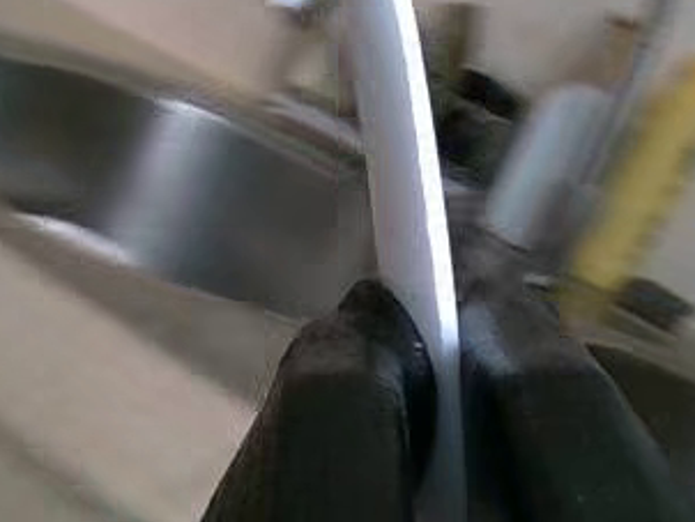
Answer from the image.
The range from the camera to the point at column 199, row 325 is 14 inches.
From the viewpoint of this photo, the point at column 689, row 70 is 27 inches away.
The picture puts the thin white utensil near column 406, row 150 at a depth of 3 inches.
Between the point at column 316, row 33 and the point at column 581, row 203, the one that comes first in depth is the point at column 581, row 203.
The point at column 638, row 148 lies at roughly 27 inches from the camera.
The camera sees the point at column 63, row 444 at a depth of 10 inches.
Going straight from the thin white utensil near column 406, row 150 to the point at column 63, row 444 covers 8 inches.
